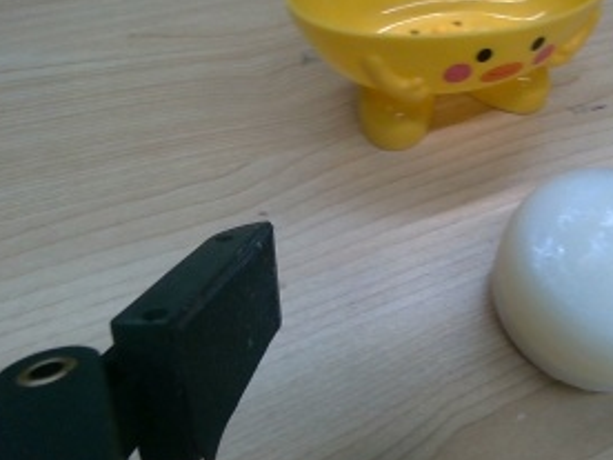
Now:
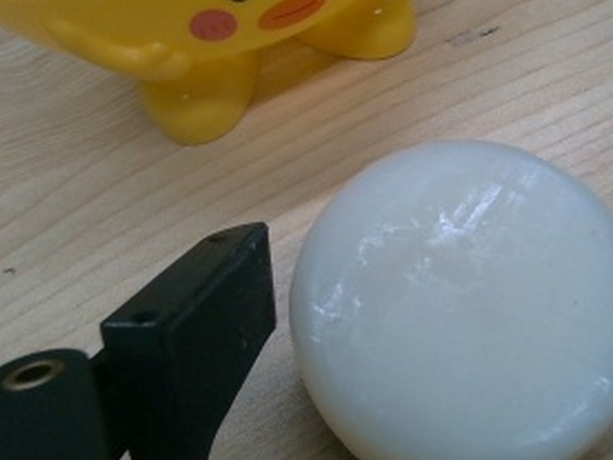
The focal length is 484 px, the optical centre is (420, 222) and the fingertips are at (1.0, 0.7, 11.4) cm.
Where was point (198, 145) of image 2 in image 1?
[391, 151]
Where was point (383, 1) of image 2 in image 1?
[532, 74]
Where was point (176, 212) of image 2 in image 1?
[377, 193]
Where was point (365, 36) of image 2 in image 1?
[515, 97]
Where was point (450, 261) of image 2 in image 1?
out of view
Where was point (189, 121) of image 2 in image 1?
[393, 132]
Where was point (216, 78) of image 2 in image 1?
[421, 107]
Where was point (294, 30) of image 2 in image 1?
[494, 84]
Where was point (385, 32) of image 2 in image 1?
[529, 96]
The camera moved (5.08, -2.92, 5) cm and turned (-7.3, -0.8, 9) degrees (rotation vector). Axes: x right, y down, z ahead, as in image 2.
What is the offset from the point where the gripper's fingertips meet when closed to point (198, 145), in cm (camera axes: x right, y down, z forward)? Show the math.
Same point in image 1: (391, 151)
Lens distortion: small
Corrected for the turn = (391, 151) rotated by (7.3, 0.8, -9) degrees = (381, 92)
Parallax in x = 381 - 198 = 183 px
Pixels from centre = 381 - 420 = -39 px
Depth = (focal length * move right - pixels from centre * move ahead) / parallax = (484 * 5.08 - (-39) * 5) / 183 = (2458.72 - (-195)) / 183 = 2653.72 / 183 = 14.5 cm
Right of the camera = (x - centre x) * depth / focal length = (198 - 420) * 14.5 / 484 = -6.7 cm
Down from the camera = (y - centre y) * depth / focal length = (145 - 222) * 14.5 / 484 = -2.3 cm
From the fingertips = (right, down, depth) - fingertips = (-6.7, -2.3, 14.5) - (1.0, 0.7, 11.4) = (-7.7, -3.0, 3.1) cm
Is that point where the fingertips would close? no
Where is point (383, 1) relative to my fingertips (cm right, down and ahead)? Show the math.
Same point in image 1: (532, 74)
Lens distortion: small
Corrected for the turn = (532, 74) rotated by (7.3, 0.8, -9) degrees = (514, -14)
Parallax in x = 514 - 383 = 131 px
Pixels from centre = 514 - 420 = 94 px
Depth = (focal length * move right - pixels from centre * move ahead) / parallax = (484 * 5.08 - 94 * 5) / 131 = (2458.72 - 470) / 131 = 1988.72 / 131 = 15.2 cm
Right of the camera = (x - centre x) * depth / focal length = (383 - 420) * 15.2 / 484 = -1.2 cm
Down from the camera = (y - centre y) * depth / focal length = (1 - 222) * 15.2 / 484 = -6.9 cm
From the fingertips = (right, down, depth) - fingertips = (-1.2, -6.9, 15.2) - (1.0, 0.7, 11.4) = (-2.2, -7.6, 3.8) cm
Is that point where the fingertips would close? no
